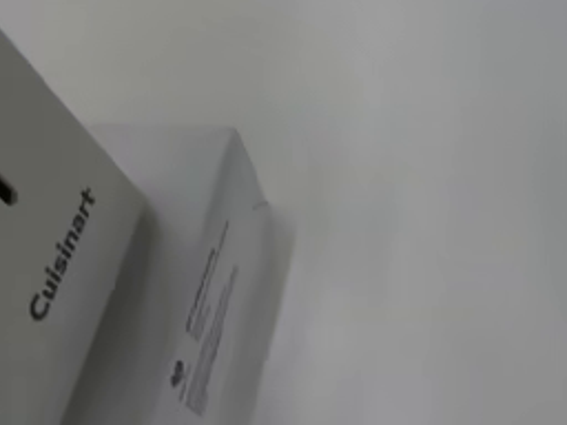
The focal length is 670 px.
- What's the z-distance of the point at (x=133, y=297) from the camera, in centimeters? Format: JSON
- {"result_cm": 22.9}
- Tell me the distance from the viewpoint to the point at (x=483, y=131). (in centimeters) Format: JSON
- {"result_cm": 30.2}
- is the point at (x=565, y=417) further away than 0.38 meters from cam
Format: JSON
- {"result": false}
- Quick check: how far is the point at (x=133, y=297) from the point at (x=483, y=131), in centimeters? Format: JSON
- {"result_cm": 17.0}
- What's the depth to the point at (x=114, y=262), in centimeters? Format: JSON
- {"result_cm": 22.7}
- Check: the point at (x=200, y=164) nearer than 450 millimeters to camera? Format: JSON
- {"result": true}
